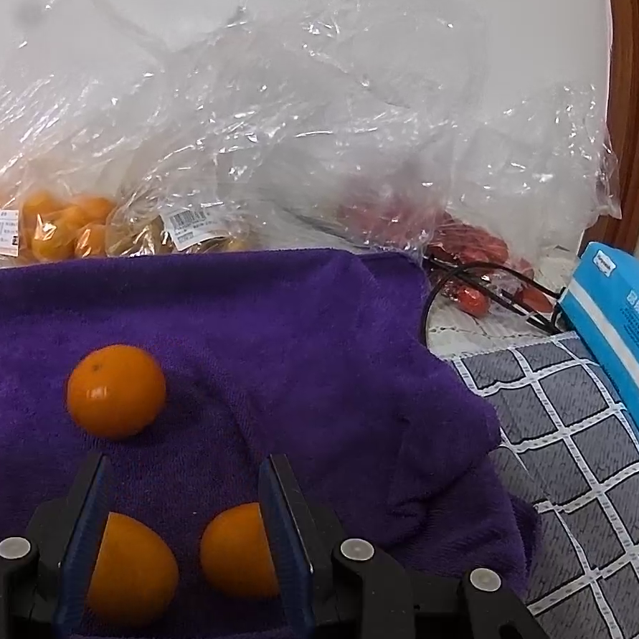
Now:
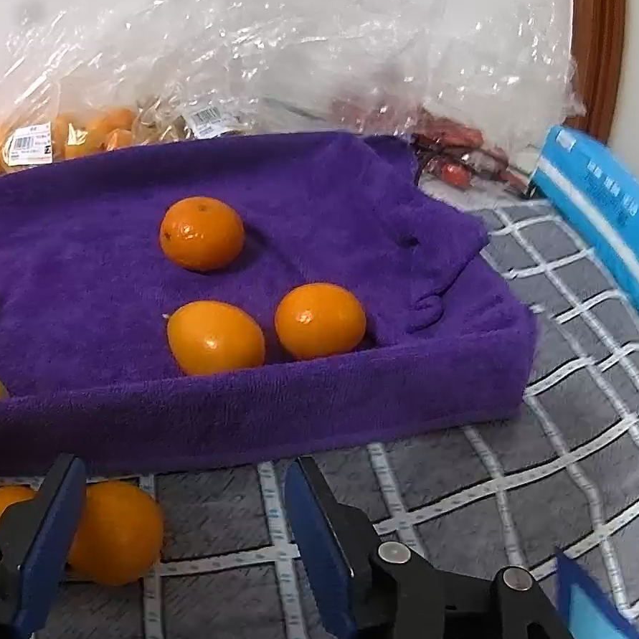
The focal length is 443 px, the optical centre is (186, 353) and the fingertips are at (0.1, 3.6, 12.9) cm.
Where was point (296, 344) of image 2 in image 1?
[223, 577]
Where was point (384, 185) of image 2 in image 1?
[382, 337]
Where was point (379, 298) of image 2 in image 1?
[350, 494]
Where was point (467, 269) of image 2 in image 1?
[465, 478]
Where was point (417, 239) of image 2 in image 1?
[411, 423]
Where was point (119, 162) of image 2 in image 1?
[73, 277]
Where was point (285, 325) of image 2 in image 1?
[213, 551]
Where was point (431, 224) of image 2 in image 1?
[431, 413]
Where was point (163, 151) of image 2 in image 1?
[123, 267]
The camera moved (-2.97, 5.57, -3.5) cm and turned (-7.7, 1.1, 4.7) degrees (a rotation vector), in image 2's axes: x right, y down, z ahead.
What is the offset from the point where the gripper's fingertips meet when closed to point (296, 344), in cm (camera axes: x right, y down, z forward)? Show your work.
In image 1: (223, 577)
Lens distortion: too large to triangulate
Depth by eye ≈ 16.6 cm
Right of the camera = (x - centre x) · depth / focal length = (296 - 186) · 16.6 / 443 = 4.1 cm
Down from the camera = (y - centre y) · depth / focal length = (344 - 353) · 16.6 / 443 = -0.3 cm
Offset = (right, down, depth) - fingertips = (4.1, -0.3, 16.6) - (0.1, 3.6, 12.9) = (4.0, -3.9, 3.7) cm
Would the fingertips close on that exact spot? no
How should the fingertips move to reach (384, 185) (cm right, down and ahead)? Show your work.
In image 1: (382, 337)
Lens distortion: too large to triangulate
Depth by eye ≈ 22.3 cm
Right of the camera ≈ 11.4 cm
Down from the camera ≈ -9.7 cm
Offset = (right, down, depth) - fingertips = (11.4, -9.7, 22.3) - (0.1, 3.6, 12.9) = (11.3, -13.3, 9.4) cm
Would the fingertips close on that exact spot? no
